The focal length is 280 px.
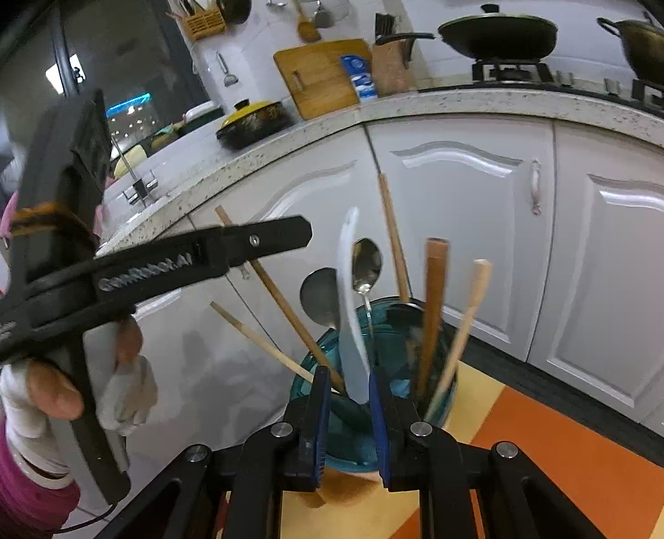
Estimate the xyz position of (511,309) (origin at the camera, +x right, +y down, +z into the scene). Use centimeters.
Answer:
(45.9, 8.9, 60.4)

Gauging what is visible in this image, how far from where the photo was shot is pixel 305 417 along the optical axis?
0.081m

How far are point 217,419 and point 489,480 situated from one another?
73.8 centimetres

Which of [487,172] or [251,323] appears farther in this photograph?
[251,323]

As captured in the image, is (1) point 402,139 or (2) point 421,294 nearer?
(1) point 402,139

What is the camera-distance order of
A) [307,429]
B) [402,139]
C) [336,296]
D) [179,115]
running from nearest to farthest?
[307,429]
[336,296]
[402,139]
[179,115]

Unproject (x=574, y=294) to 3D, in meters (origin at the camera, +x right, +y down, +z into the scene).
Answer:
(0.504, 0.032, 0.421)

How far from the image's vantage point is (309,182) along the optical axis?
60.8 cm

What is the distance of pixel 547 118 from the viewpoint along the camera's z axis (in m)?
0.298

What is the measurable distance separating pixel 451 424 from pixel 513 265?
0.453m

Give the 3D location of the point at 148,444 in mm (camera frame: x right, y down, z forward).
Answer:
(-480, 423, 495)

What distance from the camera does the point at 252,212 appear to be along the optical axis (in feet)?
1.801

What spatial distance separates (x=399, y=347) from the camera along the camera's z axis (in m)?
0.206

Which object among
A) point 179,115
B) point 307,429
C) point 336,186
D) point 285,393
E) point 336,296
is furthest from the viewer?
point 179,115

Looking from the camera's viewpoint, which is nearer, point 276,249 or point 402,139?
point 276,249

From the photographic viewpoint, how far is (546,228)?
416 mm

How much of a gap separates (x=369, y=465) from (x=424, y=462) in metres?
0.097

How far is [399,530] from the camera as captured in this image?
16.0 centimetres

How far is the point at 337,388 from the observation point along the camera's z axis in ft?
0.681

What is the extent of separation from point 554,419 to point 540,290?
412 millimetres

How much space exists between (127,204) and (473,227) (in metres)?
1.047

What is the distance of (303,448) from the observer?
0.067 m

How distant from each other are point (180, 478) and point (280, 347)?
66.1 cm
